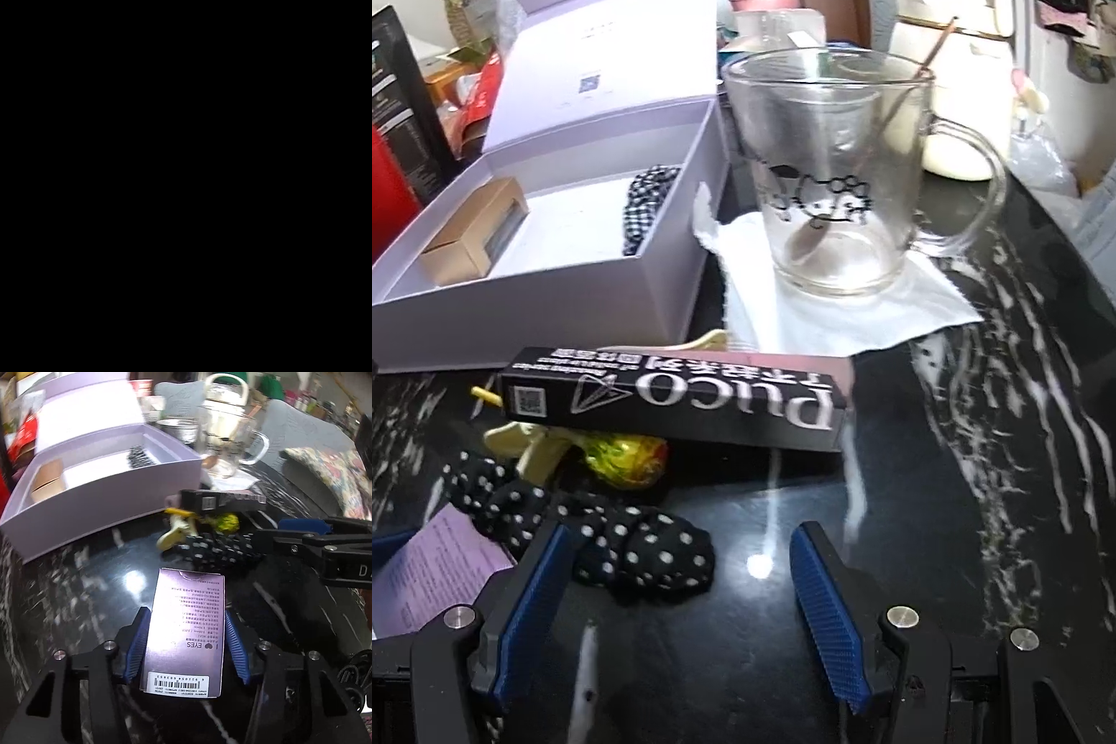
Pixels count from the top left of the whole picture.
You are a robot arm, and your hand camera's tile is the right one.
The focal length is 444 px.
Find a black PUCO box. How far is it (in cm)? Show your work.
Pixel: (677, 402)
Edge pixels: (500, 381), (844, 412)
Size in pixels = √((844 − 500)² + (412 − 381)²) = 345 px
True size ≈ 11.4 cm
Distance from the camera = focal length × true size / size in pixels = 444 × 11.4 / 345 = 14.7 cm
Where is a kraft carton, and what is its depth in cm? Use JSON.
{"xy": [475, 237], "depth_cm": 26.9}
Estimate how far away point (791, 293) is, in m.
0.205
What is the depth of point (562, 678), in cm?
12.8
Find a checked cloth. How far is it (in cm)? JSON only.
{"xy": [648, 201], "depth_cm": 24.5}
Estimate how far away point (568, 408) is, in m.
0.143
